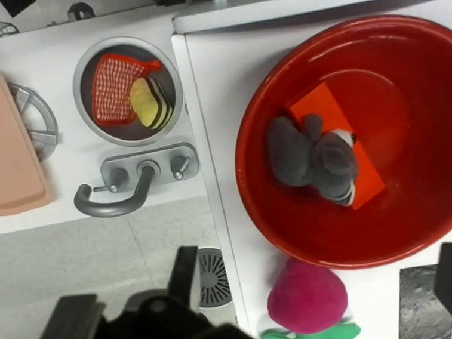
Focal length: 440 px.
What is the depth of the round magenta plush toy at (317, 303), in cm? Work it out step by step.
Actual size ≈ 5.9 cm
Opposite edges: (274, 282), (342, 316)
Size in the image = √((342 − 274)² + (316 − 282)²) = 76 px
Distance from the camera = focal length × actual size ÷ size in the image = 440 × 5.9 ÷ 76 = 34.2 cm
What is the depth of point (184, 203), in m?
1.208
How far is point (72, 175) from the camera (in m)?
0.715
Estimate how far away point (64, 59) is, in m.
0.637
